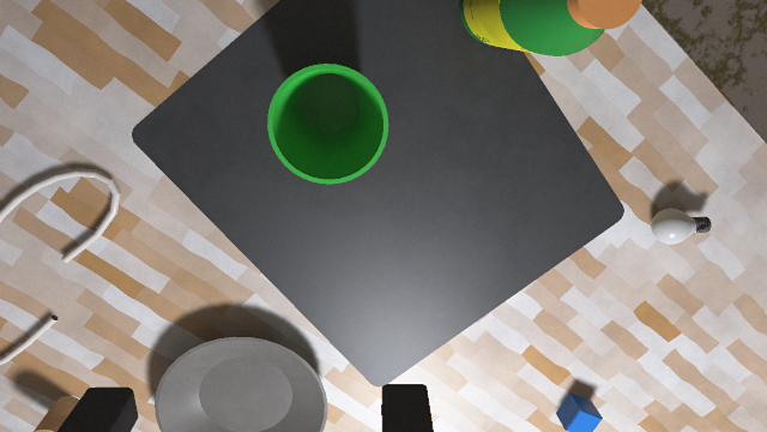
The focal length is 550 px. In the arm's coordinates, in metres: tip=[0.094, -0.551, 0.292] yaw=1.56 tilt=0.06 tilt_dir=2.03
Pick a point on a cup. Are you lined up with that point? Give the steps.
Cup: pixel (327, 124)
Where the gripper would land: (318, 104)
Offset right in the picture ≈ 0.007 m
Offset up in the picture ≈ -0.015 m
Picture right, in the arm's axes = (cos(yaw), sin(yaw)) = (cos(1.56), sin(1.56)) = (0.011, 1.000)
Picture up, in the arm's axes = (-sin(yaw), cos(yaw)) = (-1.000, 0.011)
Move = offset right * picture right + offset up * picture up = 0.007 * (0.011, 1.000) + (-0.015) * (-1.000, 0.011) = (0.015, 0.007) m
New position = tip + move = (0.094, -0.551) + (0.015, 0.007) = (0.109, -0.544) m
Distance to move = sqrt(0.015^2 + 0.007^2) = 0.017 m
Lined up (within 0.02 m)? 0.017 < 0.02, so yes
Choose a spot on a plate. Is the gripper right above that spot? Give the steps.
Plate: pixel (240, 390)
Where the gripper would land: (318, 104)
Offset right in the picture ≈ -0.080 m
Offset up in the picture ≈ -0.258 m
Picture right, in the arm's axes = (cos(yaw), sin(yaw)) = (cos(1.56), sin(1.56)) = (0.011, 1.000)
Picture up, in the arm's axes = (-sin(yaw), cos(yaw)) = (-1.000, 0.011)
Move = offset right * picture right + offset up * picture up = -0.080 * (0.011, 1.000) + (-0.258) * (-1.000, 0.011) = (0.257, -0.083) m
New position = tip + move = (0.094, -0.551) + (0.257, -0.083) = (0.351, -0.634) m
Distance to move = sqrt(0.257^2 + (-0.083)^2) = 0.270 m
Lined up (within 0.02 m)? 0.270 >= 0.02, so no
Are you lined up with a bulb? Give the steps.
Bulb: pixel (677, 226)
Where the gripper would land: (318, 104)
Offset right in the picture ≈ 0.292 m
Offset up in the picture ≈ -0.098 m
Picture right, in the arm's axes = (cos(yaw), sin(yaw)) = (cos(1.56), sin(1.56)) = (0.011, 1.000)
Picture up, in the arm's axes = (-sin(yaw), cos(yaw)) = (-1.000, 0.011)
Move = offset right * picture right + offset up * picture up = 0.292 * (0.011, 1.000) + (-0.098) * (-1.000, 0.011) = (0.101, 0.291) m
New position = tip + move = (0.094, -0.551) + (0.101, 0.291) = (0.195, -0.260) m
Distance to move = sqrt(0.101^2 + 0.291^2) = 0.308 m
Lined up (within 0.02 m)? 0.308 >= 0.02, so no
